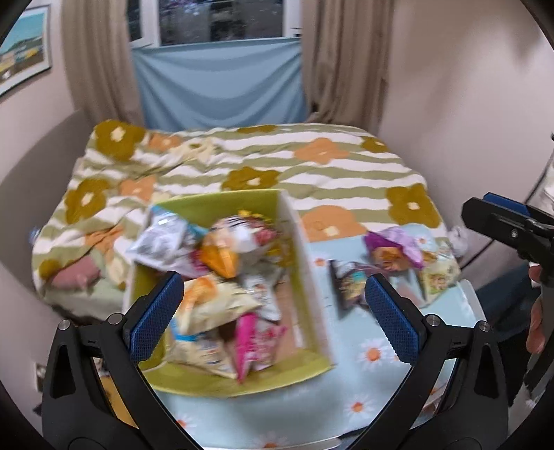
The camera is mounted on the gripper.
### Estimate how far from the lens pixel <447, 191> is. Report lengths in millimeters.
865

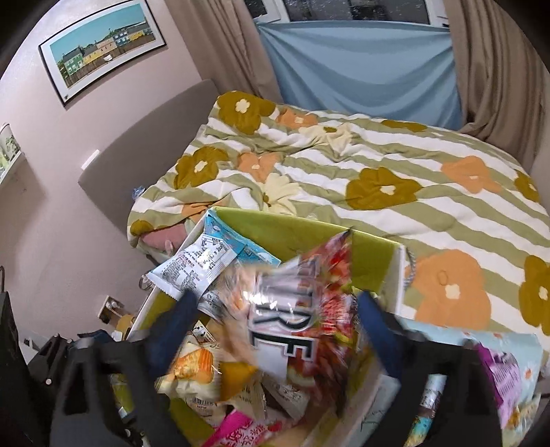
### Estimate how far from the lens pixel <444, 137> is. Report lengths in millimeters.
634

